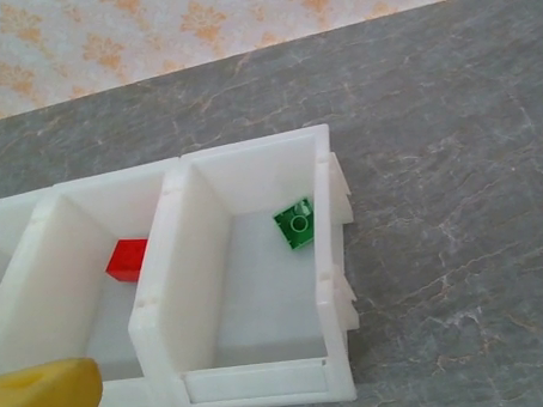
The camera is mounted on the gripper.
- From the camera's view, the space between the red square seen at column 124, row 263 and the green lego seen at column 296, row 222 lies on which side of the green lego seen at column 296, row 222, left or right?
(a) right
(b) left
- b
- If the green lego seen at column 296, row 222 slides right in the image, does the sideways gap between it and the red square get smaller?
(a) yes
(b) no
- b
